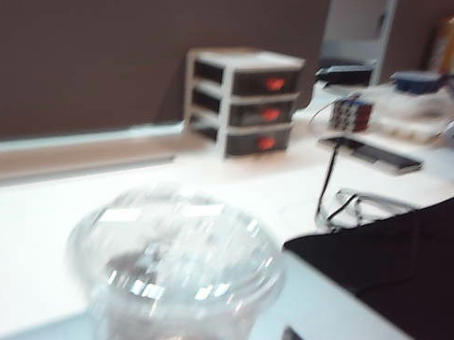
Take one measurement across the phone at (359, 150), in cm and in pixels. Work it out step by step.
True size ~ 17.1 cm
Edge pixels: (320, 138), (416, 169)
Size in pixels = sqrt((416 - 320)**2 + (169 - 138)**2) = 101 px
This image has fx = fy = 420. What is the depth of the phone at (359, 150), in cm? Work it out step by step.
Depth = focal length * true size / size in pixels = 420 * 17.1 / 101 = 71.1 cm
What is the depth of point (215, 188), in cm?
58.4
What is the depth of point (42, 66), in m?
0.650
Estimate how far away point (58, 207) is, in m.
0.510
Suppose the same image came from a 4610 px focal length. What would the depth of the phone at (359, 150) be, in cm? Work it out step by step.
Depth = focal length * true size / size in pixels = 4610 * 17.1 / 101 = 780.5 cm
